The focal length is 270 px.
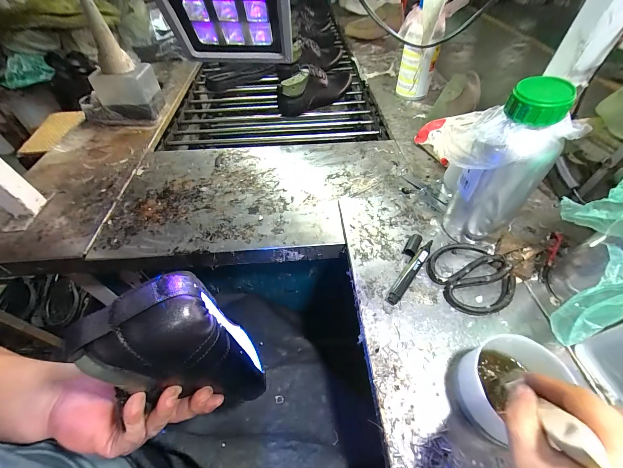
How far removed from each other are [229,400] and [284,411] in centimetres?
8.9

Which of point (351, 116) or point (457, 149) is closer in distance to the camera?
point (457, 149)

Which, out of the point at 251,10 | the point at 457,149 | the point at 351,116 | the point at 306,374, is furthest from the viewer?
the point at 351,116

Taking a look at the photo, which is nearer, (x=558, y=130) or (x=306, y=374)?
(x=558, y=130)

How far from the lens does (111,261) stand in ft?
1.45

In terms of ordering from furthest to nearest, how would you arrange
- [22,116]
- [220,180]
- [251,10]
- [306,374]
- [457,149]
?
1. [22,116]
2. [220,180]
3. [306,374]
4. [457,149]
5. [251,10]

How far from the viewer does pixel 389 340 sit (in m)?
0.34

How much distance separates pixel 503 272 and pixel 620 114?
3.066ft

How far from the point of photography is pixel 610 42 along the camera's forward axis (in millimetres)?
333

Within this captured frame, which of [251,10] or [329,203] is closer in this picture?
[251,10]

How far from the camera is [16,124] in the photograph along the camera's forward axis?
6.256 feet

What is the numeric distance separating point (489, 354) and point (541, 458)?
0.17 m

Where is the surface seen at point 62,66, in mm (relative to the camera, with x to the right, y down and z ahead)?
(-1636, -1099, 1763)

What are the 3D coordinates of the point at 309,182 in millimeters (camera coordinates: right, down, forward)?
(-3, -104, 537)

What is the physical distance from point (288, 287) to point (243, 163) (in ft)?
0.98

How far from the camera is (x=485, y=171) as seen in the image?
0.33 metres

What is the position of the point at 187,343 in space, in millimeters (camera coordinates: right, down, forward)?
(-90, 79, 194)

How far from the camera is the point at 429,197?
494 mm

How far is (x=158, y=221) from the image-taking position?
48.3 centimetres

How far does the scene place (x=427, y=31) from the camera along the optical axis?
1.328ft

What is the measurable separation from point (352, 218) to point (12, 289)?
1.58m

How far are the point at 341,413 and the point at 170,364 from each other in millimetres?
340

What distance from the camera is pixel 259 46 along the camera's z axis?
286 millimetres
